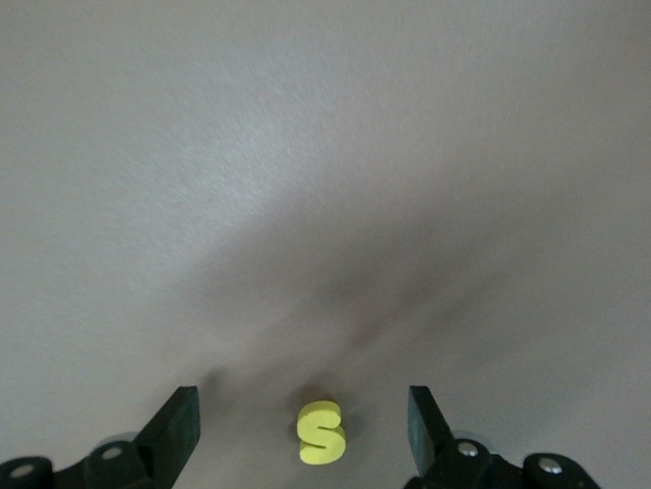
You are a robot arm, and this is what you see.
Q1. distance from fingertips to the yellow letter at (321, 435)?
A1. 1.7 cm

